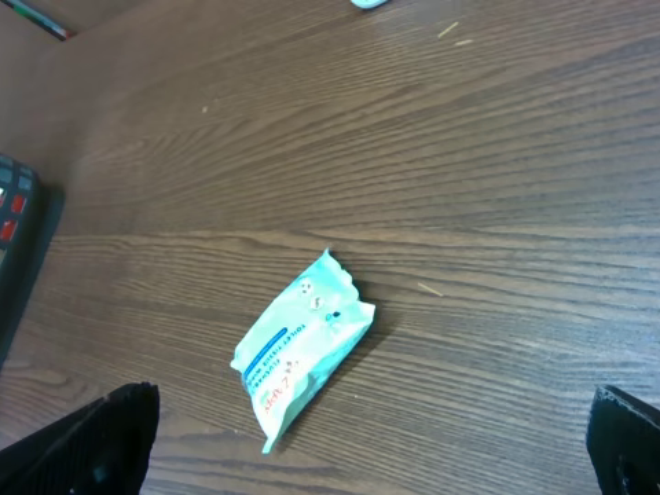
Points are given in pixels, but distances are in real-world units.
How long would a straight line from pixel 33,468 to pixel 422,343 be? No need to be exact. Write numbers in words. -> Twenty-four centimetres
How far away from the viewer does pixel 33,468 sit? No need to be exact. Write numbers in words. -> Seven centimetres
Depth ordering question: pixel 299,399 in front of pixel 32,337 relative to the camera? Write 1 for yes and 0 for no. -> 1
Pixel 245,41 — depth? No need to be exact. Write numbers in words. -> Fifty-one centimetres
What's the z-distance of pixel 422,343 from the camera? No need to be exact. Write numbers in words. -> Twenty-eight centimetres
How much is the distance from pixel 299,399 to pixel 32,337? No need to be exact. Write numbers in words. -> Forty-five centimetres
Is pixel 439,165 out past 60 centimetres from the camera? Write 1 for yes and 0 for no. -> 0
